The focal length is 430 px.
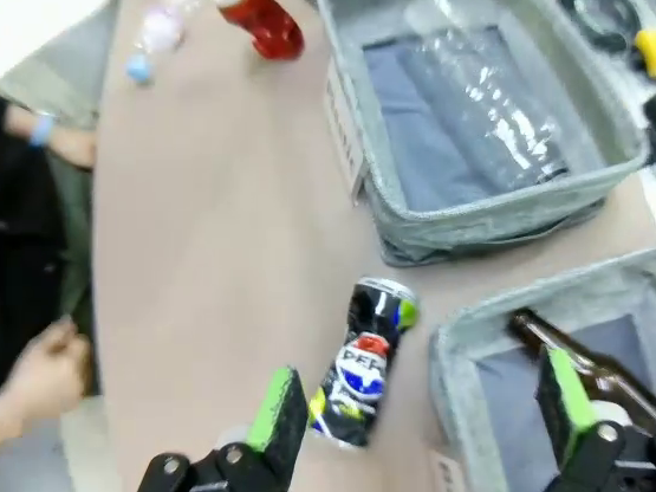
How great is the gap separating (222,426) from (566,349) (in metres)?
0.302

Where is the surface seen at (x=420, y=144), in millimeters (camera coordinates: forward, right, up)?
(394, 87, 96)

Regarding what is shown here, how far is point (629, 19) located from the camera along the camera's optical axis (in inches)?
20.12

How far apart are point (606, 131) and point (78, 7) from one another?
843 mm

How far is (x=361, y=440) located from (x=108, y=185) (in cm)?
39.9

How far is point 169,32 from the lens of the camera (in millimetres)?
507

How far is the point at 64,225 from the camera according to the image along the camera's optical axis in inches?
18.30

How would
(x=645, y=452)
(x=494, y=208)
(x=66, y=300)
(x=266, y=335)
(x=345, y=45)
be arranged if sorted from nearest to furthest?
(x=645, y=452), (x=494, y=208), (x=266, y=335), (x=345, y=45), (x=66, y=300)

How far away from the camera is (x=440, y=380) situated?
0.275 meters

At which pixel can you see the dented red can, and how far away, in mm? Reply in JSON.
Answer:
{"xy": [258, 14], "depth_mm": 375}

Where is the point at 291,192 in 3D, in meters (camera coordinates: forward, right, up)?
(0.415, -0.036, 0.052)

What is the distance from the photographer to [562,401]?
10.3 centimetres

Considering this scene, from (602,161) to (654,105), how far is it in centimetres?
21.9

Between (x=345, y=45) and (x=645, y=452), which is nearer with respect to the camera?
(x=645, y=452)

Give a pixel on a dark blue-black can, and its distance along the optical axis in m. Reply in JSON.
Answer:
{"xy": [362, 363], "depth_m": 0.307}

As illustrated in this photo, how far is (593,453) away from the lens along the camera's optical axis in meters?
0.077

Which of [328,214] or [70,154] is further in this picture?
[70,154]

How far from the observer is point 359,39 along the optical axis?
427 millimetres

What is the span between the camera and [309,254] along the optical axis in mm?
393
